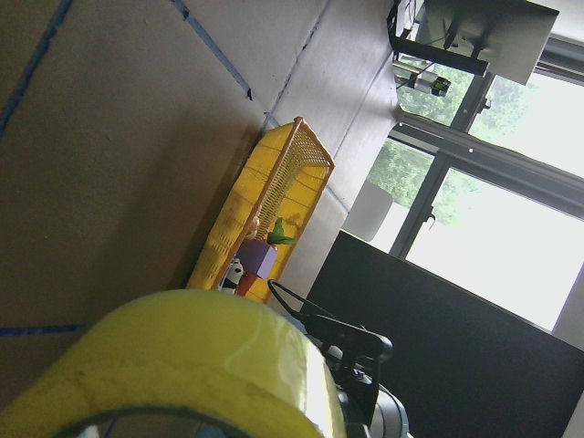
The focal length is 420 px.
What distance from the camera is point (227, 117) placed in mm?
634

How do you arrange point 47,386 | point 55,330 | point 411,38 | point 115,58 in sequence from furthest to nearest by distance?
point 411,38 → point 55,330 → point 115,58 → point 47,386

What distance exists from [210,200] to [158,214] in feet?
0.38

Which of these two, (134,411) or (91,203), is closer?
(134,411)

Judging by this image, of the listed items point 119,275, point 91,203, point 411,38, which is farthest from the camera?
point 411,38

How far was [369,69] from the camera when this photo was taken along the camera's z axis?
1.07 meters

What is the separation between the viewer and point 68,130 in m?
0.41

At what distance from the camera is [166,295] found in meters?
0.15

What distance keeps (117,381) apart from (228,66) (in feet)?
1.76

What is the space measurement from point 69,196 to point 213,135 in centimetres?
23.2

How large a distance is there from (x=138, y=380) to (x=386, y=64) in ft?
3.89

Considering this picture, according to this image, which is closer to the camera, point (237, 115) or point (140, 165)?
point (140, 165)

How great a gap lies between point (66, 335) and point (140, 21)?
15.24 inches

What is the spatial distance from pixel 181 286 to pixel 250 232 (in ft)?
0.49

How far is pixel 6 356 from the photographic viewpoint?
471mm

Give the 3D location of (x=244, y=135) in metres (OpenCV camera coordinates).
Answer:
(-0.079, -0.141, 0.694)

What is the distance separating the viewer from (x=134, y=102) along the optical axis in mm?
469

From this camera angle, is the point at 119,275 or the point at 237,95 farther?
the point at 237,95

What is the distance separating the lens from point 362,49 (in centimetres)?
97.6

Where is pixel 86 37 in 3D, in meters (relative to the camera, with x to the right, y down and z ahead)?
(-0.189, -0.168, 0.387)

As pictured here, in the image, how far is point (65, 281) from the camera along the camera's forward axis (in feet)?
1.63

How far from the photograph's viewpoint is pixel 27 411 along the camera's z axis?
0.331ft

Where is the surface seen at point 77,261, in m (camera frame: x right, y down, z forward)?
(-0.253, 0.047, 0.499)
